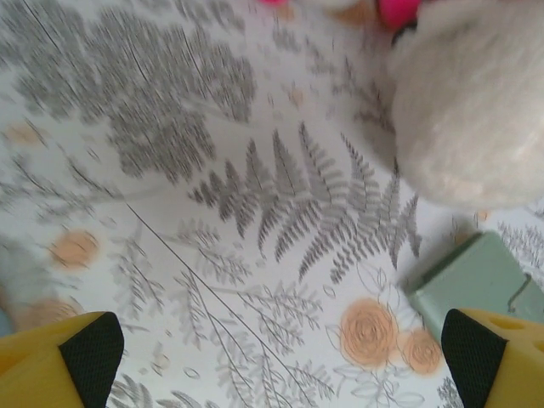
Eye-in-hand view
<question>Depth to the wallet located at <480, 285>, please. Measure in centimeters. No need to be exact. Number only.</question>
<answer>21</answer>
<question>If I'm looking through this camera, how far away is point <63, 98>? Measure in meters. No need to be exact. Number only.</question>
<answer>0.18</answer>
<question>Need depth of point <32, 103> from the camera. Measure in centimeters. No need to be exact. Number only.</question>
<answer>18</answer>
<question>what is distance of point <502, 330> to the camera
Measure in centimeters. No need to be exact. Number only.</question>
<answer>7</answer>
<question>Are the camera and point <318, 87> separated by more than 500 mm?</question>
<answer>No.</answer>
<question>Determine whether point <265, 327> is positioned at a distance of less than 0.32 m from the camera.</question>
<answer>Yes.</answer>
